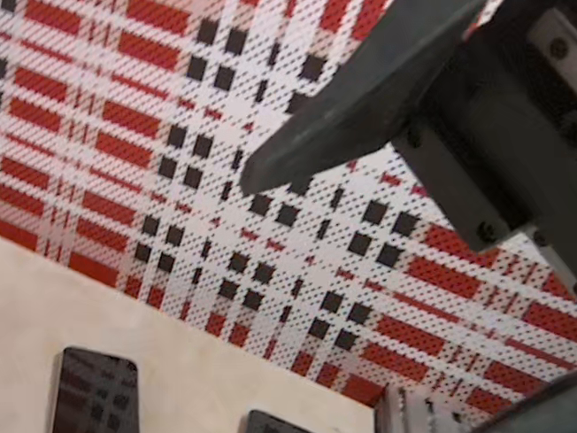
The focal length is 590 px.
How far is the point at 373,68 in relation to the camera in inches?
7.51

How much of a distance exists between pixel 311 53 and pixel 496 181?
43.7cm

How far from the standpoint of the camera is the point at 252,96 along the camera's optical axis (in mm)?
654

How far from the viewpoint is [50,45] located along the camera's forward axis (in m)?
0.65

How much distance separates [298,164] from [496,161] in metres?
0.07

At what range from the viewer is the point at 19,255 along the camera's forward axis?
24.50 inches

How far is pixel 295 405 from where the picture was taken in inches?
23.31

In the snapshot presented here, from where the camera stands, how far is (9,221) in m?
0.71

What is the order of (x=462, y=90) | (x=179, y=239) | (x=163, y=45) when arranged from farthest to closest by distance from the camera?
(x=179, y=239)
(x=163, y=45)
(x=462, y=90)

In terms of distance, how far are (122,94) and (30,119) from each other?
4.71 inches

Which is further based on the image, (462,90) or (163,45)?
(163,45)

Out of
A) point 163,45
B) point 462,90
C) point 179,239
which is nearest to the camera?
point 462,90

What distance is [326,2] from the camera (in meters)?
0.63

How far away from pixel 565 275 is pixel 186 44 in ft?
1.64

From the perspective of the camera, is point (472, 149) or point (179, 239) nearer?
point (472, 149)

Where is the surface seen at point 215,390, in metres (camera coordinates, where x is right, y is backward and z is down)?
(-0.067, -0.554, 0.153)

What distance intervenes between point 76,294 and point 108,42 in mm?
257

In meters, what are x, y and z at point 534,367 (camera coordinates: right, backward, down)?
(0.241, -0.703, 0.153)

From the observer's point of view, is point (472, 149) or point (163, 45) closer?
point (472, 149)

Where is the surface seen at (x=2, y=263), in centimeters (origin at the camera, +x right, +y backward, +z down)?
(-30.4, -59.2, 4.3)

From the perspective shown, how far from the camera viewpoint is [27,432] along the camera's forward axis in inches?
15.66

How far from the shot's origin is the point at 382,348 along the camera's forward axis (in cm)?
70.9

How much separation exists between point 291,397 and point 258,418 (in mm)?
74
